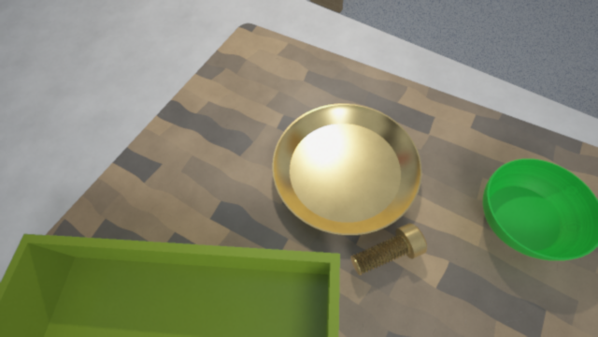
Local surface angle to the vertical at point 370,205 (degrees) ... 90
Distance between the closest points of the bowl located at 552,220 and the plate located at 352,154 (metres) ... 0.058
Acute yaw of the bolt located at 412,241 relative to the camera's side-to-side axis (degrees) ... 22
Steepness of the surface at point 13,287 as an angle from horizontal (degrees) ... 90
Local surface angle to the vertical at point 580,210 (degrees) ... 22
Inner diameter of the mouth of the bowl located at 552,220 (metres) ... 0.094
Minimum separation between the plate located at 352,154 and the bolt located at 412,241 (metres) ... 0.007
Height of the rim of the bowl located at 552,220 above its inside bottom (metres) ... 0.033
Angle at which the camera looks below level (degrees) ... 62
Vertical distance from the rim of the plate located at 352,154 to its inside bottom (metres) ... 0.016
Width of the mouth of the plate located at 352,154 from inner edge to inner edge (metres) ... 0.157
